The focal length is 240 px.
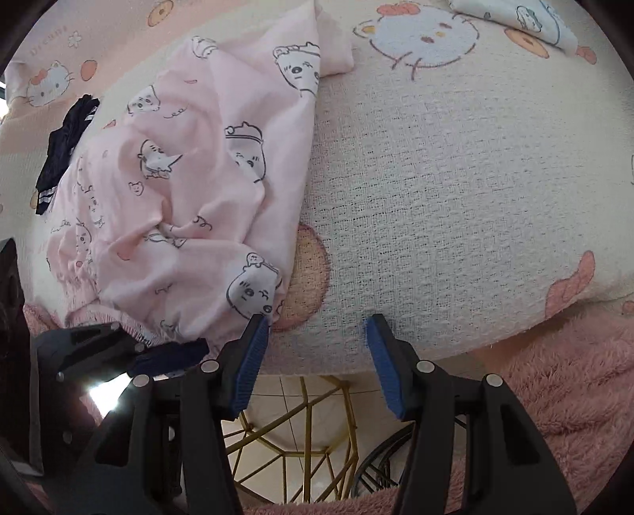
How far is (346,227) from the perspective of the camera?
0.120 m

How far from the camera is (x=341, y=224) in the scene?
12.1cm

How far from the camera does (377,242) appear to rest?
4.57 inches

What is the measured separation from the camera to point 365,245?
118mm

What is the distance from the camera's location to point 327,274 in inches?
4.88
